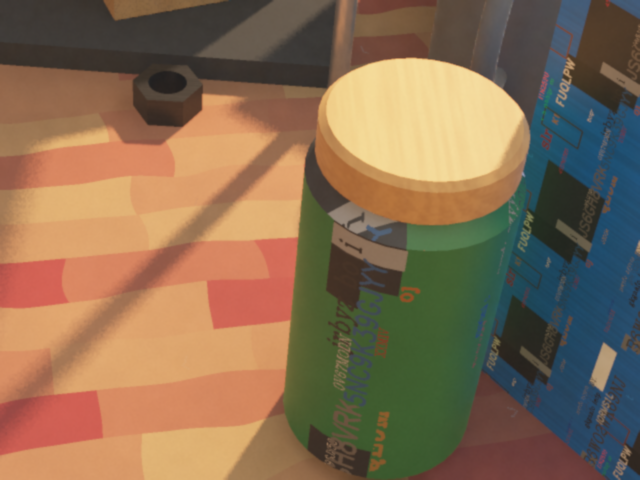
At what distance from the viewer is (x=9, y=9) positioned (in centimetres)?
55.1

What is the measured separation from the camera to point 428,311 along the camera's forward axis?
33.6 centimetres

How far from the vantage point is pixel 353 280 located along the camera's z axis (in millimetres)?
333

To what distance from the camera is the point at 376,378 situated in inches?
14.00

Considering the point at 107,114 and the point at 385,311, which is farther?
the point at 107,114

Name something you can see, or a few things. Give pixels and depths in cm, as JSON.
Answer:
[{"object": "jar", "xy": [400, 262], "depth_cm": 32.3}]

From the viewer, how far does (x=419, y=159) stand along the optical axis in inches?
12.39

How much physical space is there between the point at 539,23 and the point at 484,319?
186mm

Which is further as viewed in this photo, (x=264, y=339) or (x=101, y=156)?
(x=101, y=156)

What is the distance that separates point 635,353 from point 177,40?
0.266 m

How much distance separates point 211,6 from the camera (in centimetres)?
56.5

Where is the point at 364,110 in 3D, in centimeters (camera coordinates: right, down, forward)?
(1.2, -3.5, 32.8)

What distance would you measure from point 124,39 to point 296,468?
23.1 centimetres

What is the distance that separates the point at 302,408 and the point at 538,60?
0.202 meters

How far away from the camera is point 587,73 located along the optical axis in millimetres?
336

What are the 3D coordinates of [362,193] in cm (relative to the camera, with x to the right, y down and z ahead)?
(1.1, -1.2, 31.6)

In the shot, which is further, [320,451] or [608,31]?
[320,451]

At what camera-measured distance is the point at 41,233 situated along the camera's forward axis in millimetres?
465
